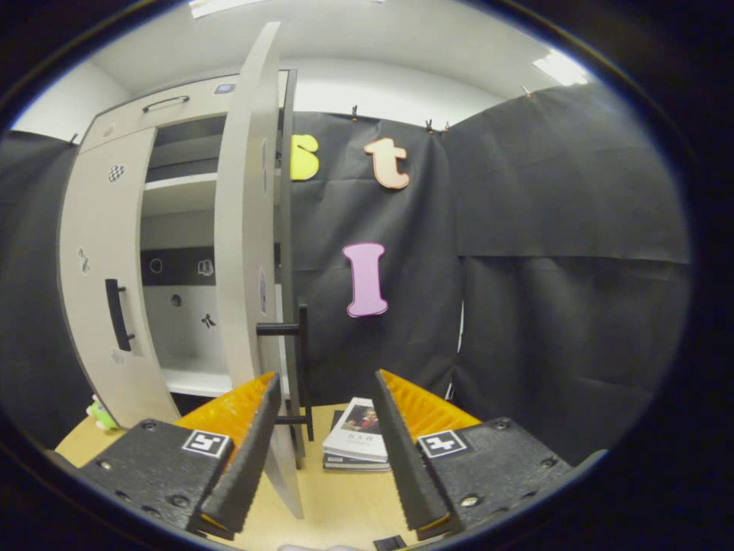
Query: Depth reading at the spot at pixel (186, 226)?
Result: It's about 0.550 metres away.
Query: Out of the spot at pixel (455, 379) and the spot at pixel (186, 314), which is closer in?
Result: The closer one is the spot at pixel (186, 314).
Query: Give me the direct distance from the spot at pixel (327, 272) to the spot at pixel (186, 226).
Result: Roughly 0.541 metres in a straight line.
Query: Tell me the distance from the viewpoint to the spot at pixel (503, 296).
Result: It's about 0.853 metres away.
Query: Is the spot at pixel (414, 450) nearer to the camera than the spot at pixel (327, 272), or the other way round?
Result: The spot at pixel (414, 450) is the nearer one.
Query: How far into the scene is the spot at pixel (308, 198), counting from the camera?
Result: About 0.871 metres from the camera.
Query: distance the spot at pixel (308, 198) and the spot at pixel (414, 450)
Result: 0.932 metres
